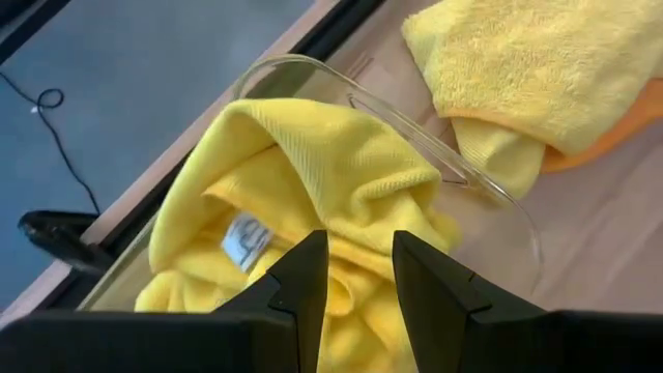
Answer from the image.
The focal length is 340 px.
Query: how far are the fingertips from the yellow microfiber towel seen at [312, 155]?
Result: 2.5 inches.
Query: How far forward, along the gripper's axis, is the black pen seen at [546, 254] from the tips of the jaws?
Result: I can't see the black pen here.
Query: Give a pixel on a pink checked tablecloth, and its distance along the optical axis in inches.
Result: I can't see the pink checked tablecloth here.
